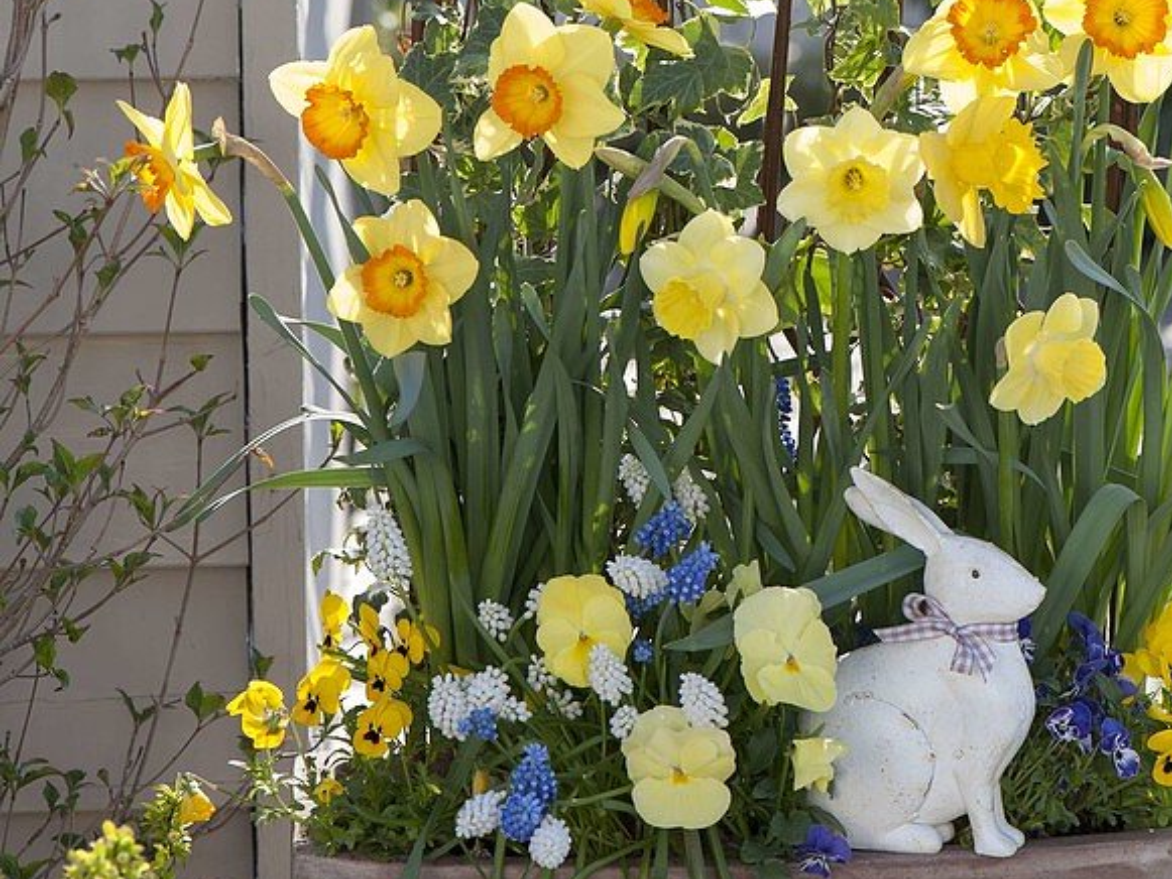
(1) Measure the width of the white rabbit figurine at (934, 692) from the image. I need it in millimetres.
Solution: about 91mm
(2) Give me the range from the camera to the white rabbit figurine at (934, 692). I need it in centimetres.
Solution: about 180.2cm
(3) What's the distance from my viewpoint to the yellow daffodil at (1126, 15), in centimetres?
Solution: about 184.1cm
